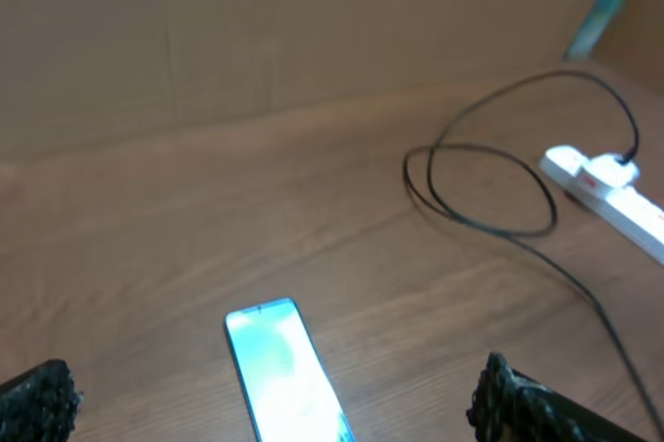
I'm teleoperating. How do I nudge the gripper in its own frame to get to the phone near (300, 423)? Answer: 15 mm to the right / 230 mm down / 181 mm forward
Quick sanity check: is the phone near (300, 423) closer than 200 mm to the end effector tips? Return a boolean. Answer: False
